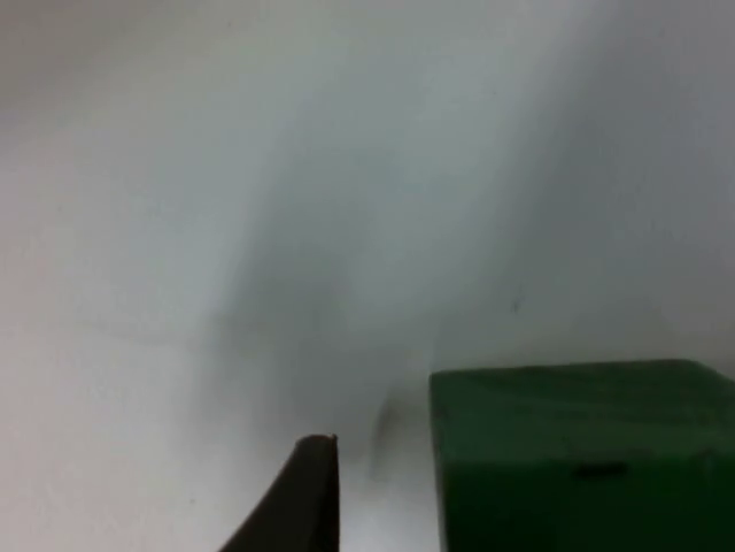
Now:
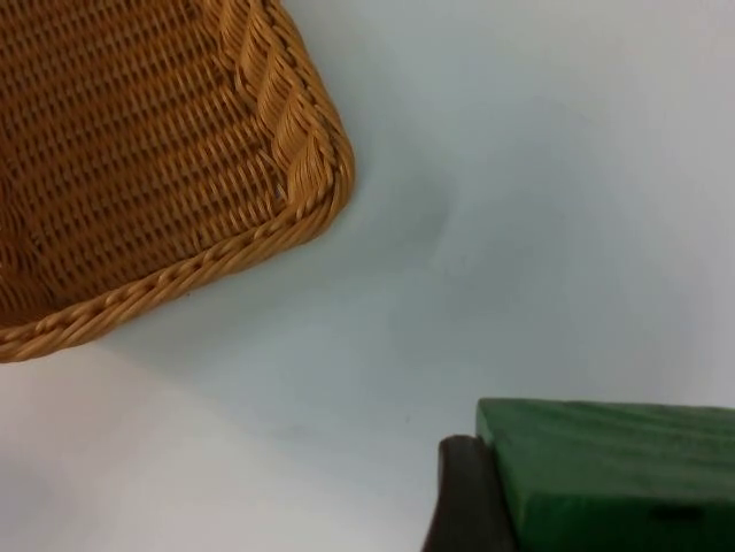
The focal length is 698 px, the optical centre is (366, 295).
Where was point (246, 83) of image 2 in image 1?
out of view
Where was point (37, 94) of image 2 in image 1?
out of view
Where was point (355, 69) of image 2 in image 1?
out of view
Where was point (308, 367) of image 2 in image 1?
[227, 177]
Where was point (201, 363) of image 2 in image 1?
out of view
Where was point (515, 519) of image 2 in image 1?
on the gripper
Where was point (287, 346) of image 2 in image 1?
[168, 118]
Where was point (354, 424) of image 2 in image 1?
[352, 329]
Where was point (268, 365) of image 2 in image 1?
[118, 169]
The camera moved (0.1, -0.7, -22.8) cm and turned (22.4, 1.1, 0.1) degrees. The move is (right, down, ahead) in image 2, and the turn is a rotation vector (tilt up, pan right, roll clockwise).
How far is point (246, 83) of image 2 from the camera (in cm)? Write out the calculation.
Match in image 1: out of view, so can't triangulate
Estimated depth ≈ 38.7 cm
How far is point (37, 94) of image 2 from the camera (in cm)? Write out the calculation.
Match in image 1: out of view, so can't triangulate
Estimated depth ≈ 39.5 cm
